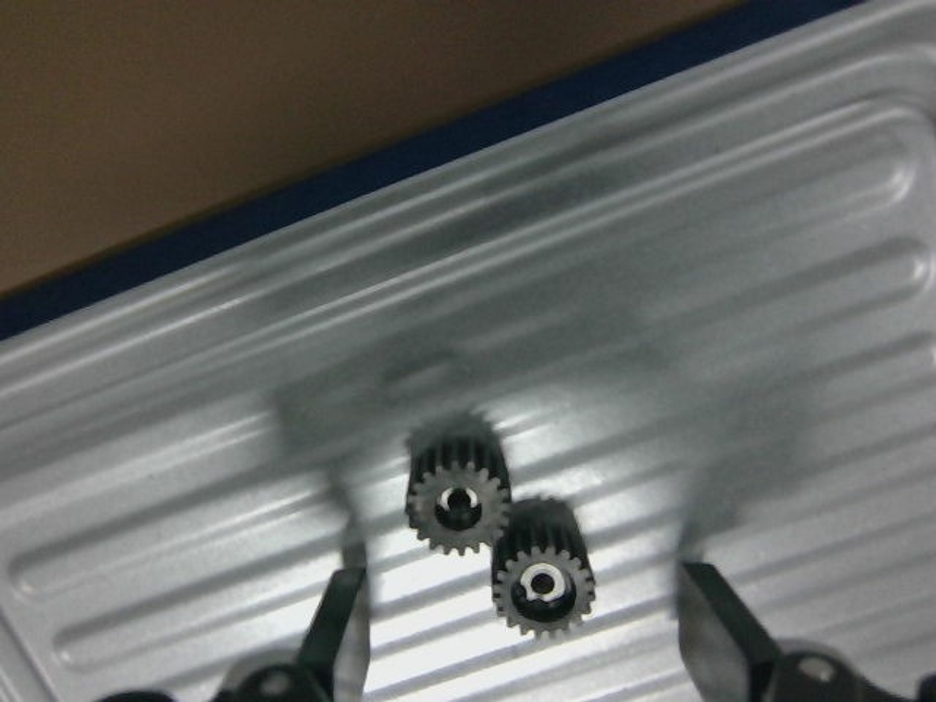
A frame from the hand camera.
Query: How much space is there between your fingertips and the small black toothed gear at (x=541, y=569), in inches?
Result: 0.8 inches
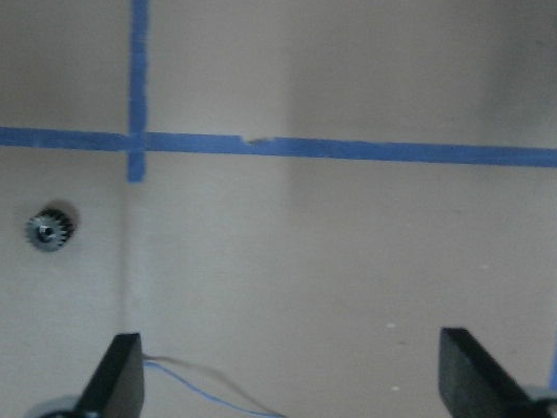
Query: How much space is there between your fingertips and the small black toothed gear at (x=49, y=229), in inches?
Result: 7.1 inches
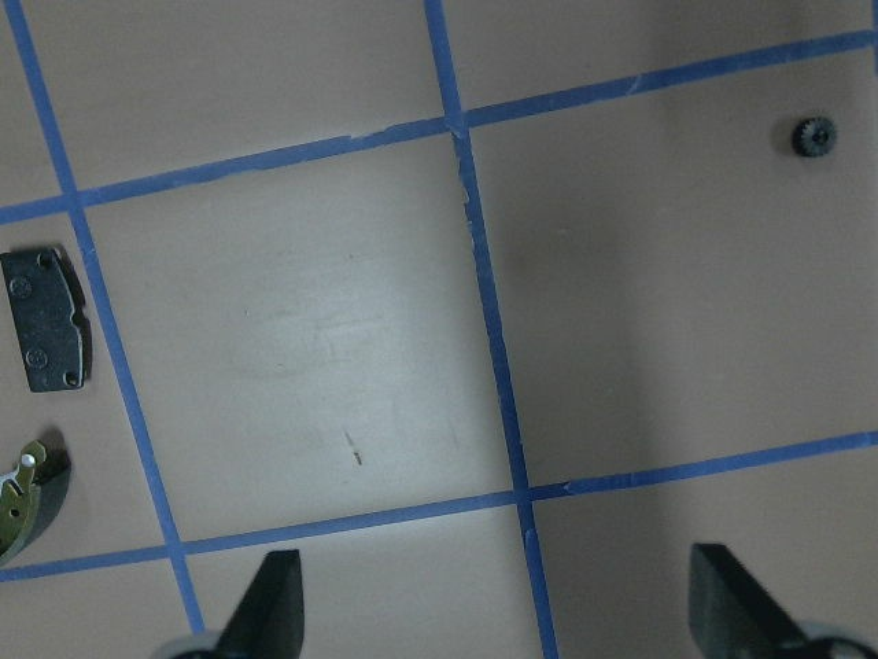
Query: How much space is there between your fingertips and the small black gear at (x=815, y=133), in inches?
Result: 13.1 inches
